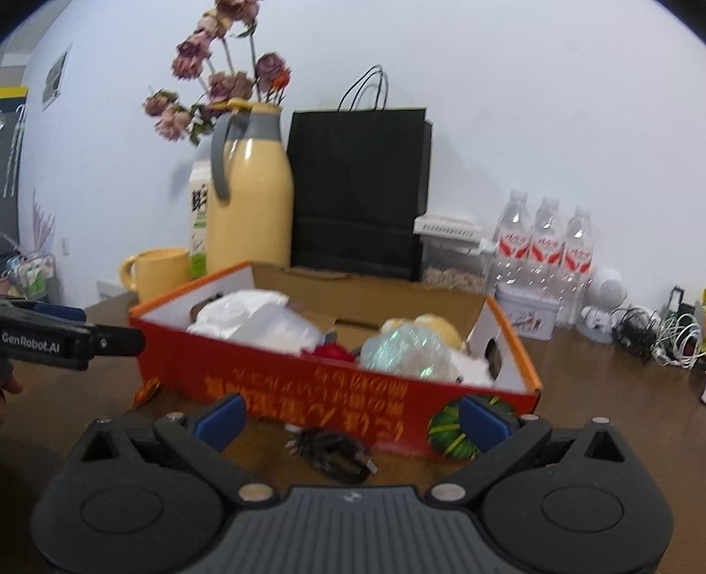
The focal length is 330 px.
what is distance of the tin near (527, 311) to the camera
Roughly 44.9 centimeters from the viewpoint.
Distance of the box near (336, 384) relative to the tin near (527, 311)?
My estimate is 37.2 centimeters.
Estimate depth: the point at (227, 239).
It's 44.1 centimeters away.
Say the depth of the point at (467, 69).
Roughly 46.1 centimeters.
